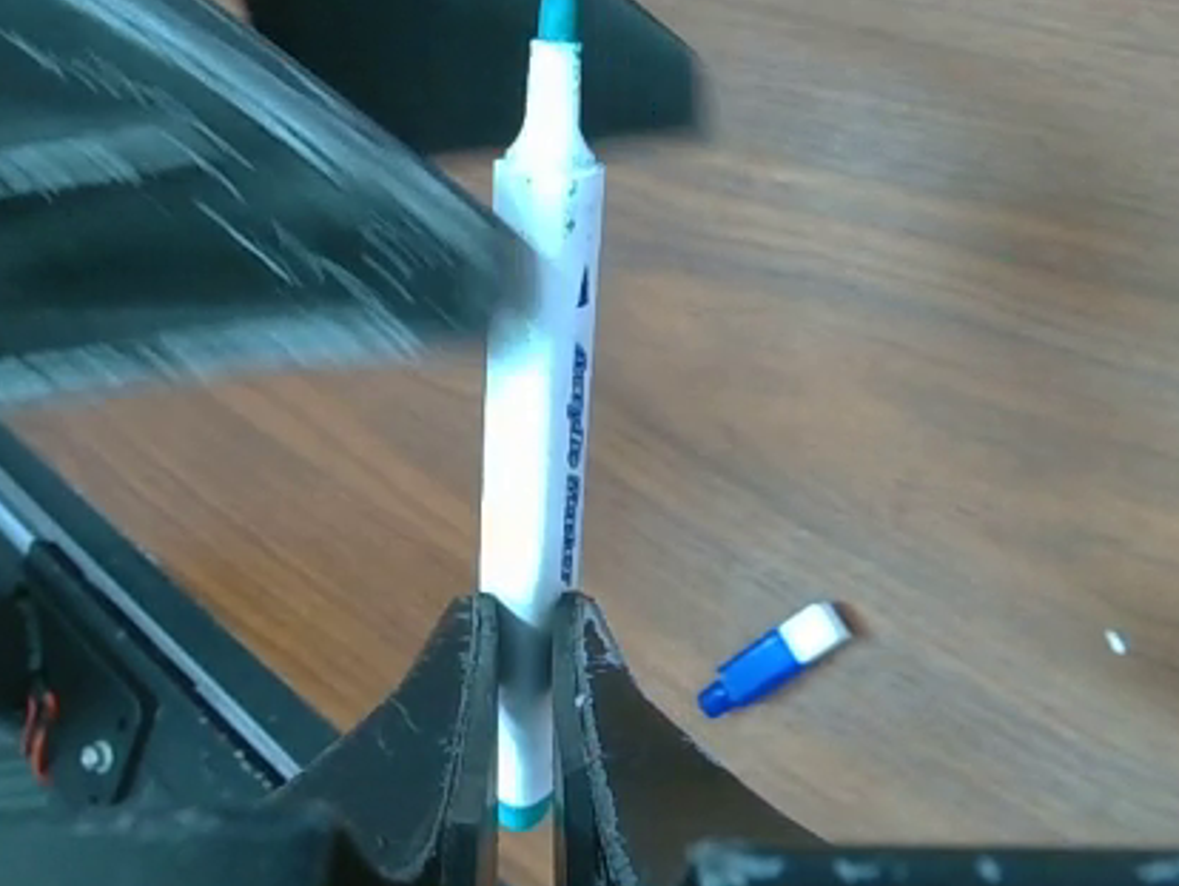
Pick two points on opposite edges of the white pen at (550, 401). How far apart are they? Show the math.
Actual size ≈ 1.2 cm
Edge pixels: (485, 399), (588, 403)
Apparent size = √((588 − 485)² + (403 − 399)²) = 103 px
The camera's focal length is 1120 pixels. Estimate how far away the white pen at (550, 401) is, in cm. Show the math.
Depth = focal length × actual size / apparent size = 1120 × 1.2 / 103 = 13.0 cm
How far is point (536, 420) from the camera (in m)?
0.133
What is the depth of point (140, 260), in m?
0.121
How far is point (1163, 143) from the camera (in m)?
0.260
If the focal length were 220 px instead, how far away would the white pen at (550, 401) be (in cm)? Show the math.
Depth = focal length × actual size / apparent size = 220 × 1.2 / 103 = 2.6 cm
